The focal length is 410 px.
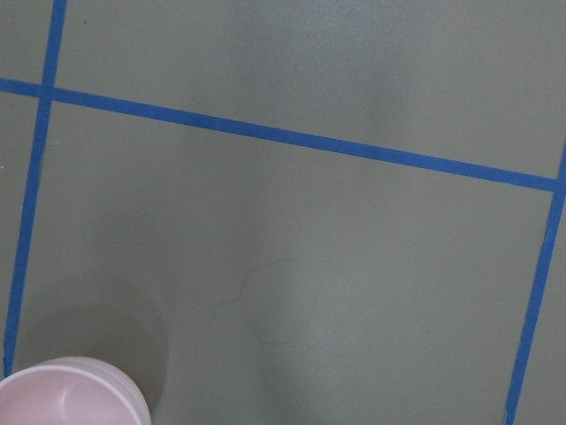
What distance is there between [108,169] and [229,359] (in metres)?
0.179

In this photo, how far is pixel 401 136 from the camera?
32.2 cm

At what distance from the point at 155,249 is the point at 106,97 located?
12.3 centimetres

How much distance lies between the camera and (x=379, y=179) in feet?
1.062

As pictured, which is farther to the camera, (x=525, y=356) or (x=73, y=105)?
(x=525, y=356)

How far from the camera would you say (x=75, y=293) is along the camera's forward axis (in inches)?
12.78

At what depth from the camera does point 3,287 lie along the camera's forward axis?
0.323m

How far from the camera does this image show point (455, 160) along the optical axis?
1.061ft

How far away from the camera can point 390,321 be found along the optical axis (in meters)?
0.332

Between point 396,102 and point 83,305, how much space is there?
29.5cm

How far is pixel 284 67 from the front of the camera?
0.316 meters

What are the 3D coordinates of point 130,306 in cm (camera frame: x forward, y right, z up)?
(32.6, -12.2, -7.7)

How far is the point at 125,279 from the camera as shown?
325 mm

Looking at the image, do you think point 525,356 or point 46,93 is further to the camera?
point 525,356

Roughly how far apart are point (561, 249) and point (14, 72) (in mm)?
453

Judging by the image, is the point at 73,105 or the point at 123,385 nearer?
the point at 123,385

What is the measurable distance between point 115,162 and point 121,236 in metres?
0.058

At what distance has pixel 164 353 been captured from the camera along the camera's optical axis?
0.329 metres

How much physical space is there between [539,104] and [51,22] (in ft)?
1.259

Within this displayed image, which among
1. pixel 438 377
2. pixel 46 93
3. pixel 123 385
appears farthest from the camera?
pixel 438 377

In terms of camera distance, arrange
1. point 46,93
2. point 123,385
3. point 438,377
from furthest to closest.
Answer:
point 438,377, point 46,93, point 123,385

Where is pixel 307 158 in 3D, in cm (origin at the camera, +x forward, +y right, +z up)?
(32.1, 1.9, 4.2)

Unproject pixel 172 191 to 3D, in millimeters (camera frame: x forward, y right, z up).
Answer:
(321, -87, 15)
